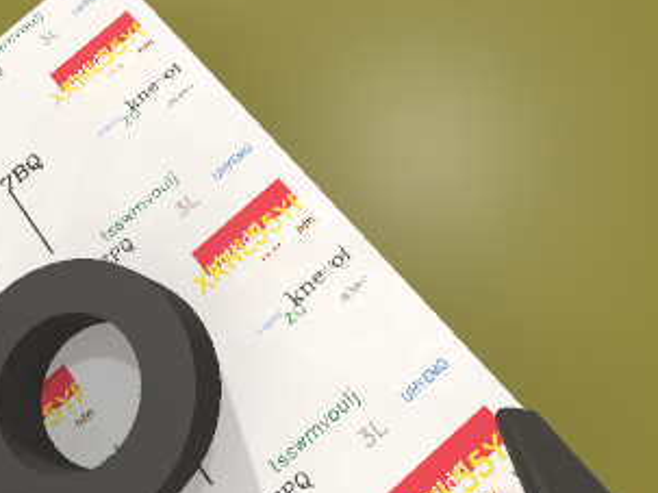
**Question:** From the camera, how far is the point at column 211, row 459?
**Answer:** Roughly 158 mm

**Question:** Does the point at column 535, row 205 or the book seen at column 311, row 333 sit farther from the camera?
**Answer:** The point at column 535, row 205

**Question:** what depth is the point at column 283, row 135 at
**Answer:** Roughly 208 mm

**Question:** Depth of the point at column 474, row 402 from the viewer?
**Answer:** Roughly 154 mm

